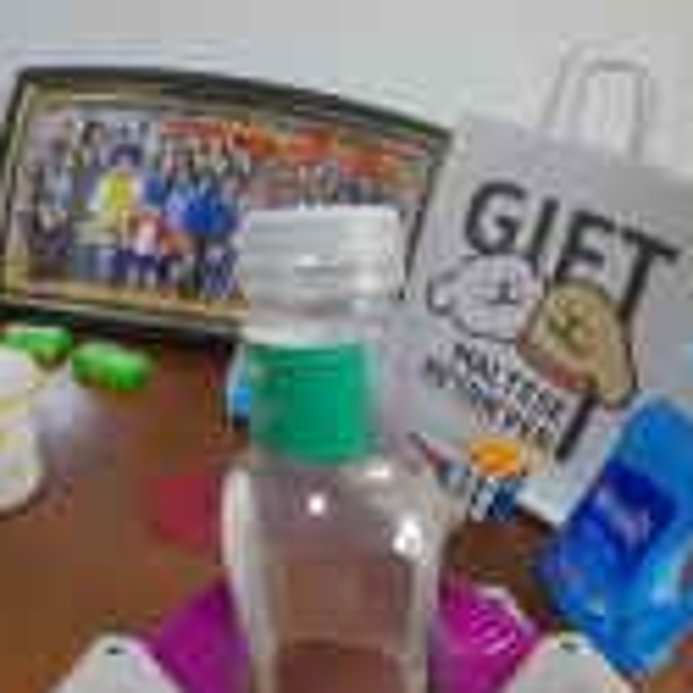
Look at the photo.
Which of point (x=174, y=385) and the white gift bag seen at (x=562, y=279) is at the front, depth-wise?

The white gift bag seen at (x=562, y=279).

